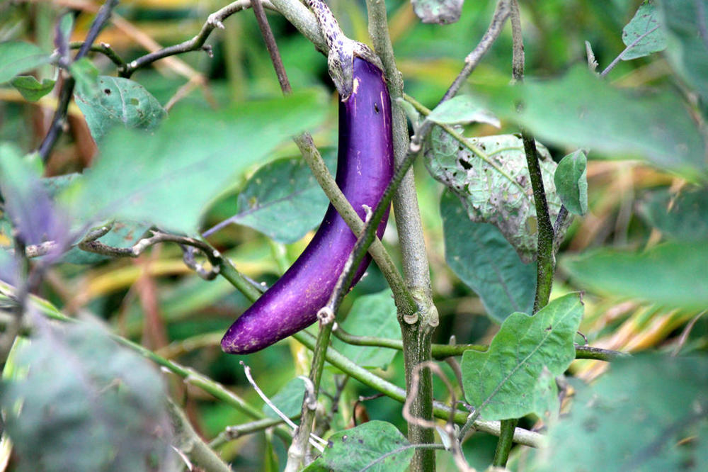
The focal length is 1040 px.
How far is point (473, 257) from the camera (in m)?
0.789
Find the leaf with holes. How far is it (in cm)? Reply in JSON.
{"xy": [495, 183], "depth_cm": 70.2}
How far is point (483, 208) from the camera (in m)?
0.701
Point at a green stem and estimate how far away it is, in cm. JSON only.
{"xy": [505, 442], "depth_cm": 63.4}
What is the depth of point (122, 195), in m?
0.485
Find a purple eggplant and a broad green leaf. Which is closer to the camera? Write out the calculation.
Purple eggplant: pixel (333, 231), depth ≈ 63.6 cm
Broad green leaf: pixel (184, 161), depth ≈ 48.3 cm
Comparison: 48.3 < 63.6
Closer to the camera: broad green leaf
